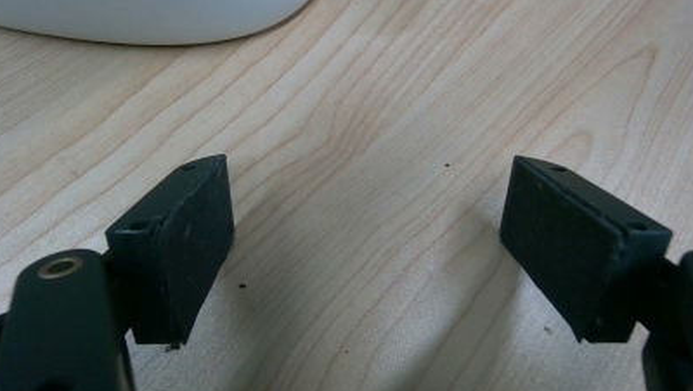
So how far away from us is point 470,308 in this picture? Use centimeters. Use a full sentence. The range from the camera to point 470,308 is 9.5 cm.
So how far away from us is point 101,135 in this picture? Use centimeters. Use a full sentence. The range from the camera to point 101,135 is 11.4 cm.
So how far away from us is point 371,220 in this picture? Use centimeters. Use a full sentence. The range from the camera to point 371,220 is 10.5 cm.
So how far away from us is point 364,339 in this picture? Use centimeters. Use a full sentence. The range from the camera to point 364,339 is 9.2 cm.
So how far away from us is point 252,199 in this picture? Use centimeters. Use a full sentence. The range from the camera to point 252,199 is 10.6 cm.
